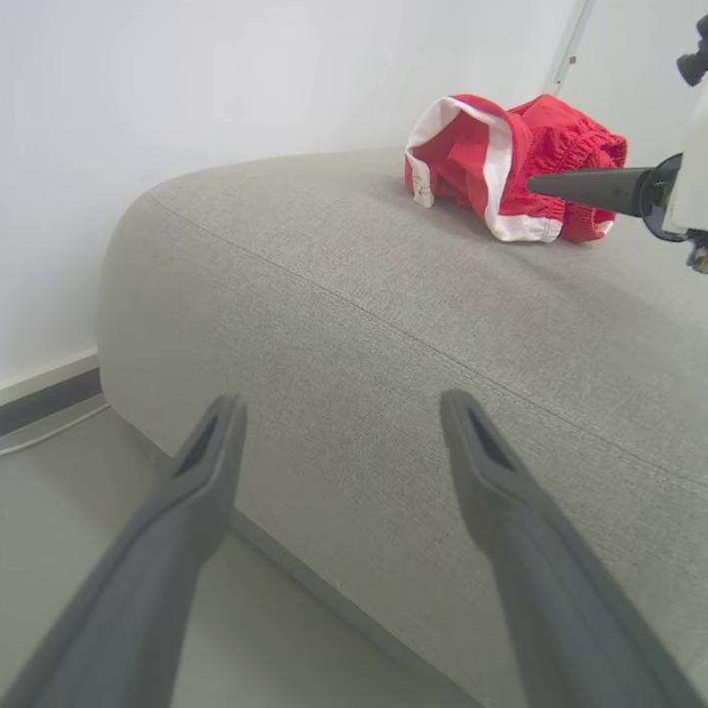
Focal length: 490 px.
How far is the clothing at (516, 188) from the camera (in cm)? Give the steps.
True size ≈ 9.7 cm
Opposite edges: (516, 108), (516, 240)
Size in the image = 240 - 108 = 132 px
Distance = focal length × true size / size in the image = 490 × 9.7 / 132 = 36.0 cm
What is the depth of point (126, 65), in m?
0.487
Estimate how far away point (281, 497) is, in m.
0.374
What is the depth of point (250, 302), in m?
0.345
